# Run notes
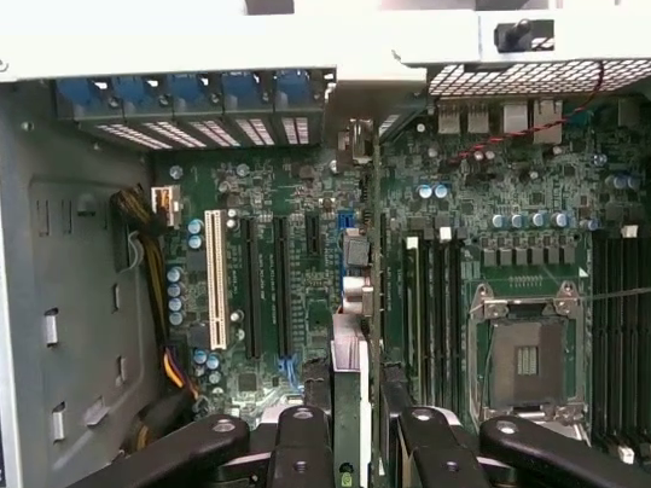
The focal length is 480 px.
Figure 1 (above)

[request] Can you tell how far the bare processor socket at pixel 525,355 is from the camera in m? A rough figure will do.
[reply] 0.31 m
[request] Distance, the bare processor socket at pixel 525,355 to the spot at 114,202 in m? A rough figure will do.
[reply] 0.26 m
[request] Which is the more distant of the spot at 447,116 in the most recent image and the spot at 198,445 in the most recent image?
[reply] the spot at 447,116 in the most recent image
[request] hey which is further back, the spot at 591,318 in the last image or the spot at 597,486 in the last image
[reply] the spot at 591,318 in the last image
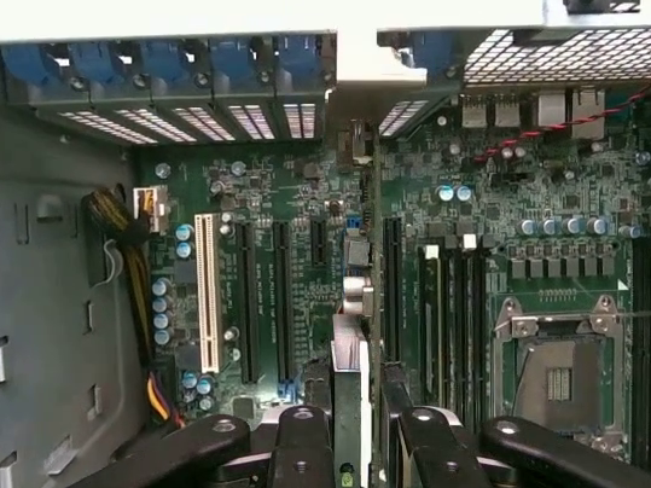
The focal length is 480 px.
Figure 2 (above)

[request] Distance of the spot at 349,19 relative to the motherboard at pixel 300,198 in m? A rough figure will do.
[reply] 0.16 m
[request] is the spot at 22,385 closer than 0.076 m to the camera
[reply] no
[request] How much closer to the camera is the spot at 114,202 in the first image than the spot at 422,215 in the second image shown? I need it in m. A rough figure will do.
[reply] 0.04 m
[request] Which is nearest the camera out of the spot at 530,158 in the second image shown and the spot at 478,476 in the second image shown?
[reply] the spot at 478,476 in the second image shown
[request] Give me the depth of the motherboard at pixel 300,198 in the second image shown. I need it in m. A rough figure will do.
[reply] 0.26 m
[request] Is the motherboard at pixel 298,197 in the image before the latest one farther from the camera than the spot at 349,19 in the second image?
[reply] yes
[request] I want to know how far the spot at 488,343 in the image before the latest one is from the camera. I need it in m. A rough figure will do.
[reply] 0.31 m
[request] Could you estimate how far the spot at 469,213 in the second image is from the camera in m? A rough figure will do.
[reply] 0.27 m
